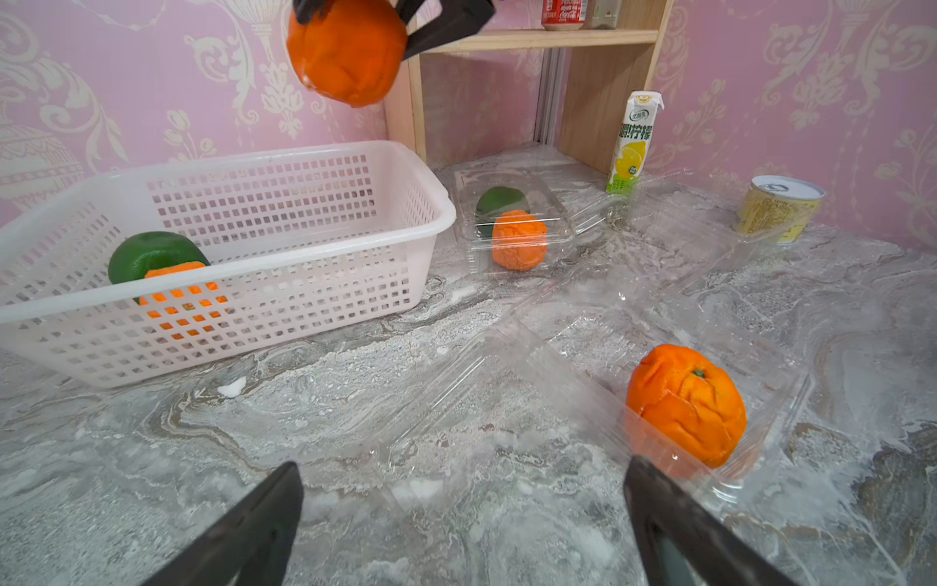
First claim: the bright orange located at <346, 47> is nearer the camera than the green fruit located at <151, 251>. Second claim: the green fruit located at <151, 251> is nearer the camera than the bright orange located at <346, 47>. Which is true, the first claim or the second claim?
the first claim
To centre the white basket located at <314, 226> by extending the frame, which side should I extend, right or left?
left
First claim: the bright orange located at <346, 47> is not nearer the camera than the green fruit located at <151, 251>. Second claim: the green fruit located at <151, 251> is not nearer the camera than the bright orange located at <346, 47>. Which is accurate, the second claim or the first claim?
the second claim
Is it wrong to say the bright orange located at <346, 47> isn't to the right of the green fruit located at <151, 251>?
yes
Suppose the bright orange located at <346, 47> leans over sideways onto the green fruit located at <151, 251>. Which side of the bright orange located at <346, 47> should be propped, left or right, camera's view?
left
